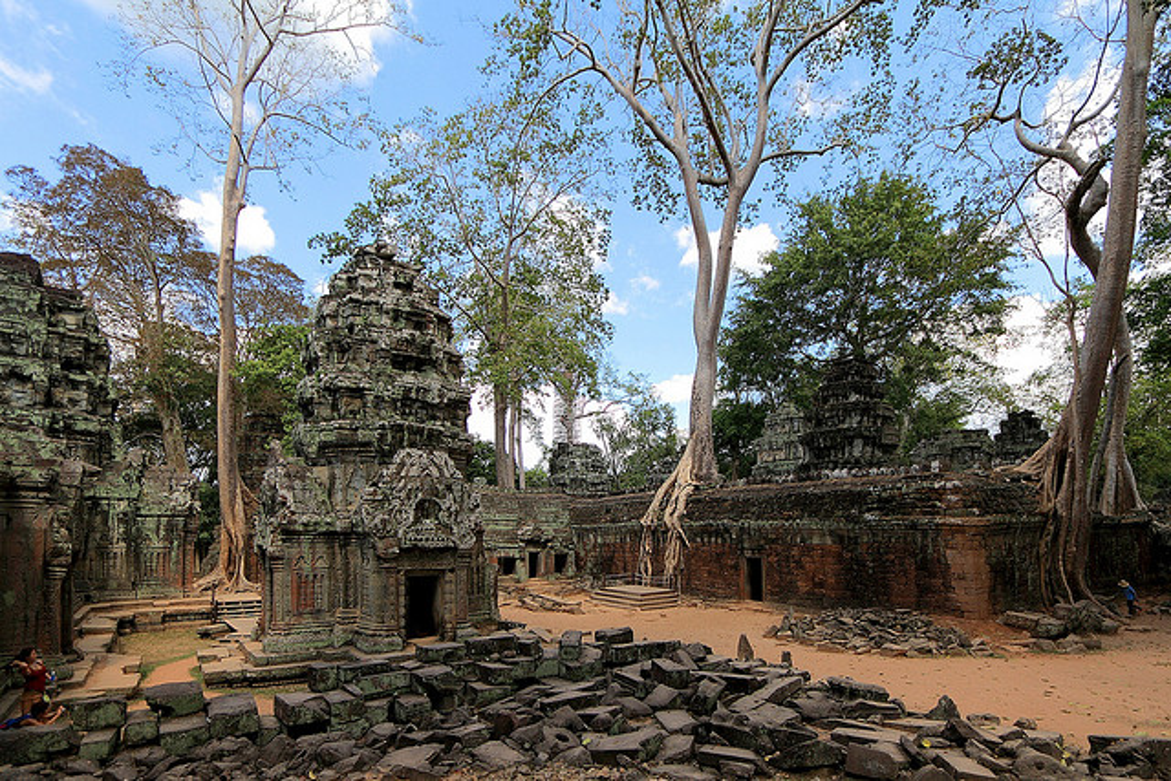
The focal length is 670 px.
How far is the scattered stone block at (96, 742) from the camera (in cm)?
560.2
